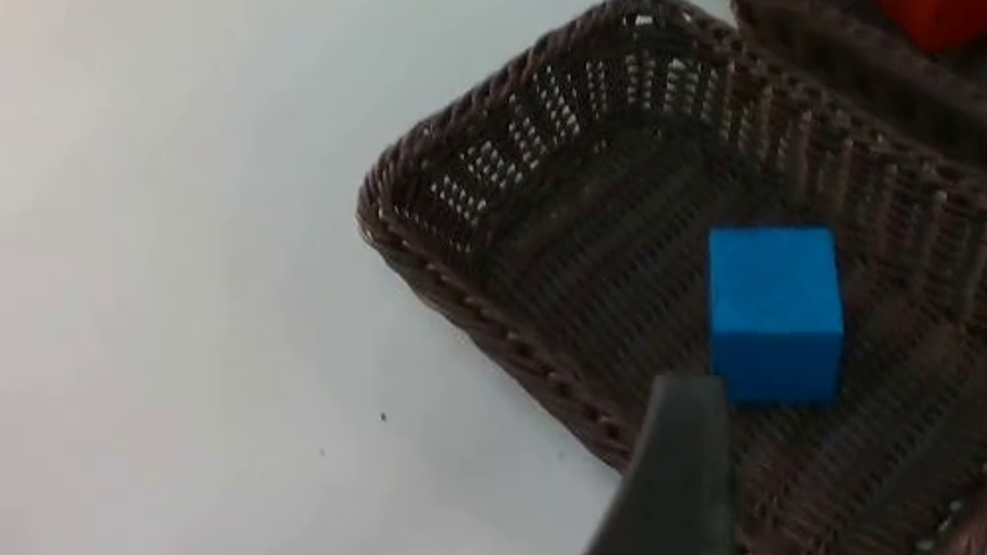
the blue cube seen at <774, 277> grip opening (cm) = 4.9
